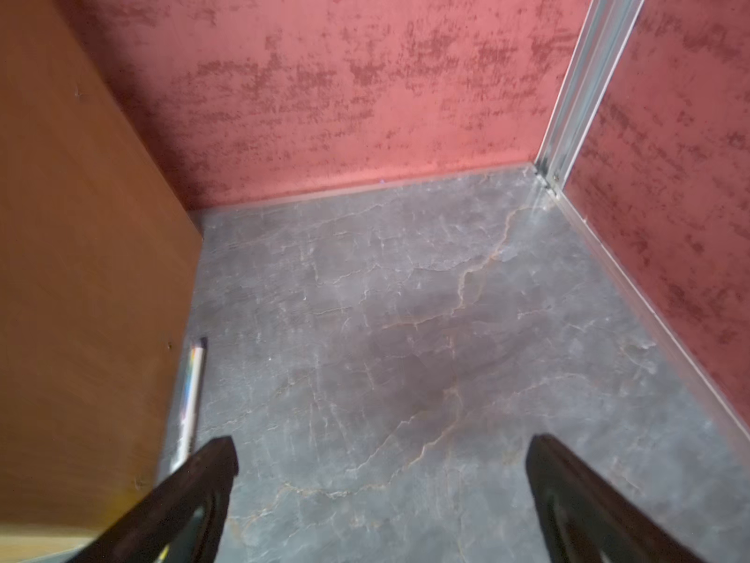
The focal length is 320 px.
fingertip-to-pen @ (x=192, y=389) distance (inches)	8.6
